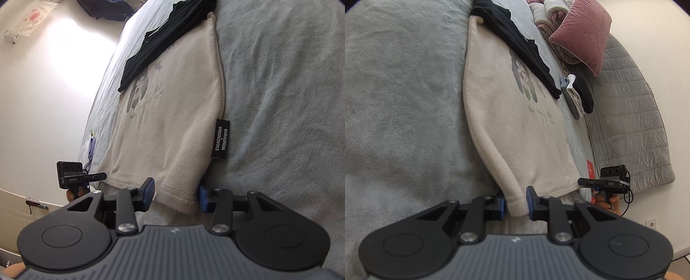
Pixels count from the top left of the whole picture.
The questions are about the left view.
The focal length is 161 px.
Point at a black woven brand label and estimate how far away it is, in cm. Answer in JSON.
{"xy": [221, 139], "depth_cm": 13.2}
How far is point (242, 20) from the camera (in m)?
0.140
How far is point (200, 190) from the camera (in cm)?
11.4
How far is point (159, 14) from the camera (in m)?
0.471
